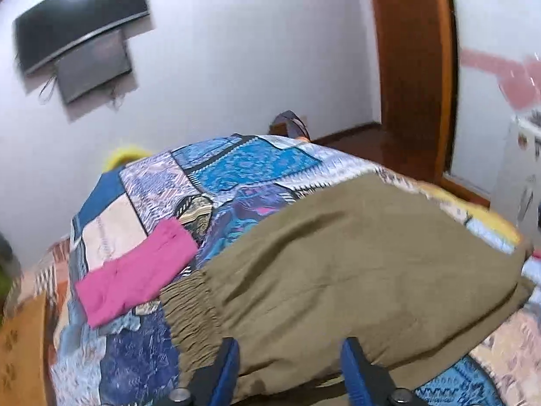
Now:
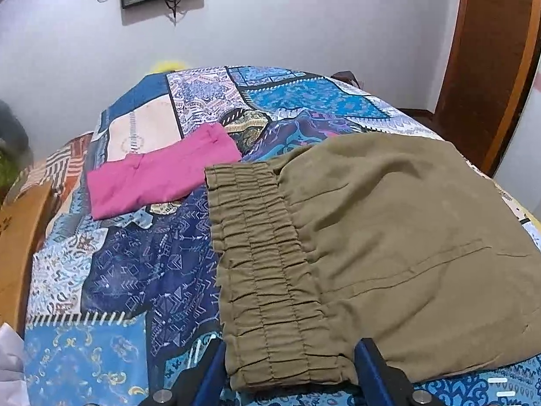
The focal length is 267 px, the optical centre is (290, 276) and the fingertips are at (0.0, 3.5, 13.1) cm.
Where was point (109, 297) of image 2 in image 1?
[121, 394]
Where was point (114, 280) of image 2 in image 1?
[122, 380]
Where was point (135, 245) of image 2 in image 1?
[131, 347]
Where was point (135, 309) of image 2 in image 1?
[143, 399]
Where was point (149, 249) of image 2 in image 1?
[142, 350]
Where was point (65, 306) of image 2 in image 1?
out of view
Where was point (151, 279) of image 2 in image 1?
[149, 375]
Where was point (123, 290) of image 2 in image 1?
[131, 387]
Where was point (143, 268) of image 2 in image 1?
[141, 366]
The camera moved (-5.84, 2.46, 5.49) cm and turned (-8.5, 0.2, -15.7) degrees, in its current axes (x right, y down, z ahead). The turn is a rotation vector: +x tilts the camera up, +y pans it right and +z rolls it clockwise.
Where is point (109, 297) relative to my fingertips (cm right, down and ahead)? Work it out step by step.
In image 1: (121, 394)
Lens distortion: too large to triangulate
Depth ≈ 22.0 cm
Right of the camera ≈ -18.0 cm
Down from the camera ≈ 2.1 cm
Offset = (right, down, depth) − fingertips = (-18.0, 2.1, 22.0) − (0.0, 3.5, 13.1) = (-18.0, -1.4, 8.9) cm
Would the fingertips close on that exact spot? no
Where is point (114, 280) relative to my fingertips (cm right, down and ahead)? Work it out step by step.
In image 1: (122, 380)
Lens distortion: too large to triangulate
Depth ≈ 23.1 cm
Right of the camera ≈ -18.1 cm
Down from the camera ≈ 0.3 cm
Offset = (right, down, depth) − fingertips = (-18.1, 0.3, 23.1) − (0.0, 3.5, 13.1) = (-18.1, -3.2, 10.0) cm
Would the fingertips close on that exact spot? no
